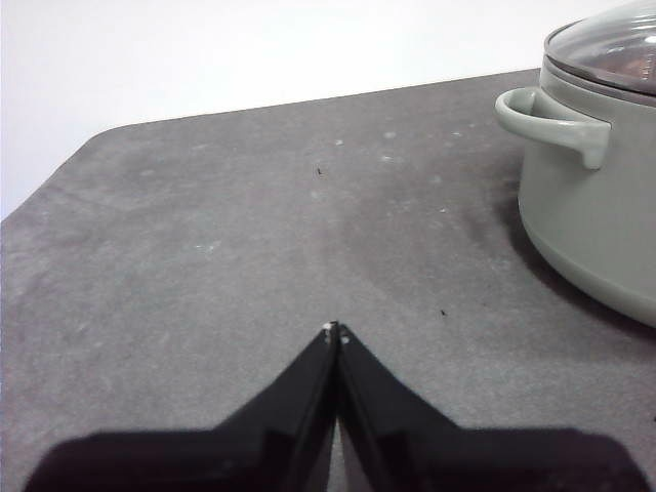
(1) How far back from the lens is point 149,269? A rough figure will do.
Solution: 39 cm
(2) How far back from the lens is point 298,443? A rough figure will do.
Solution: 8 cm
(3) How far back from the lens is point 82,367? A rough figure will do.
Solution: 30 cm
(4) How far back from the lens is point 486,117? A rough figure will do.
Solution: 59 cm
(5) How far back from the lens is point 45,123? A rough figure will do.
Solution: 74 cm
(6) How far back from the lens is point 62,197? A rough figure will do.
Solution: 54 cm
